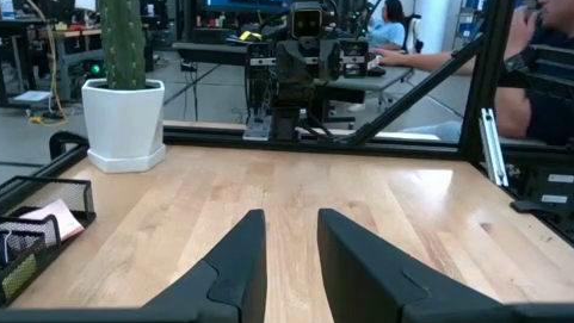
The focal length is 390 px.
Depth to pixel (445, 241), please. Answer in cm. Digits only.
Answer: 49.5
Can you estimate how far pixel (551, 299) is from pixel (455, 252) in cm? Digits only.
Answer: 9.8
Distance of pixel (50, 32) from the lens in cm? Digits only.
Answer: 383.4
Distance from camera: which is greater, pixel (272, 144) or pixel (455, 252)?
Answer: pixel (272, 144)
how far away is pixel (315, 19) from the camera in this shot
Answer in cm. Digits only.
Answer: 58.4
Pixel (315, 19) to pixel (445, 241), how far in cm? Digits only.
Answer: 35.9
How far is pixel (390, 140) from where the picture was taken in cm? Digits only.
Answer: 82.4
